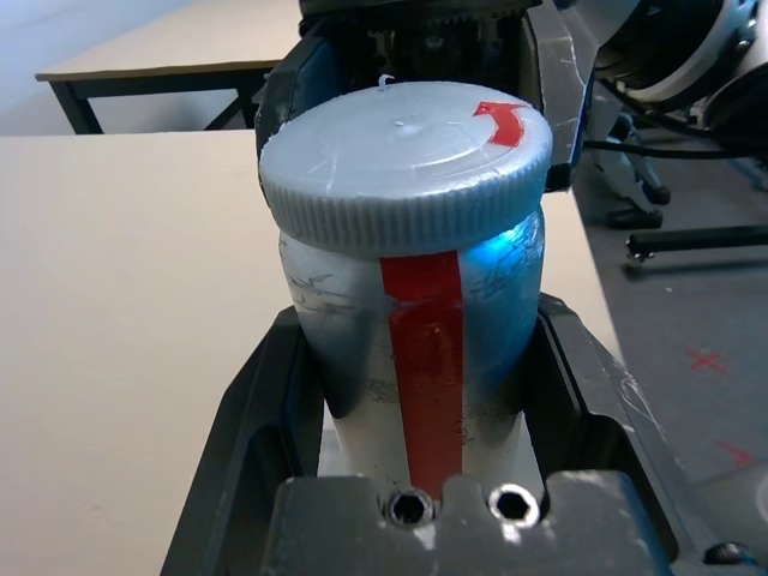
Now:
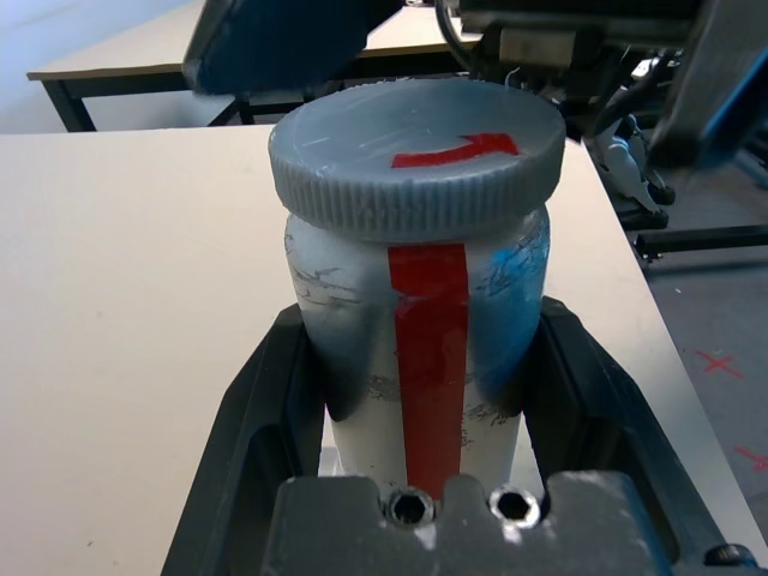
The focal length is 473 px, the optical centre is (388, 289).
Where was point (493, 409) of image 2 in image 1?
on the gripper
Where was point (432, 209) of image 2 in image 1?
moved
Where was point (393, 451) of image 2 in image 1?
moved
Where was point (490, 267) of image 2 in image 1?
moved
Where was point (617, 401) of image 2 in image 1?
on the gripper
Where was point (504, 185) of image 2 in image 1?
moved
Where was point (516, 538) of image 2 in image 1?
on the gripper
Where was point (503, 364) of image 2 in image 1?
on the gripper
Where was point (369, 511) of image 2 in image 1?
on the gripper
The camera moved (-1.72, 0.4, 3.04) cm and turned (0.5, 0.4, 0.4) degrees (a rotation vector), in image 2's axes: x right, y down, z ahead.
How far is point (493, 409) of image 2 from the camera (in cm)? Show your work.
Match in image 1: it moves with the camera, so can't triangulate
Depth ≈ 11.2 cm
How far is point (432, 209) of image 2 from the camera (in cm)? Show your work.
Match in image 1: it moved, so can't triangulate
Depth ≈ 8.2 cm
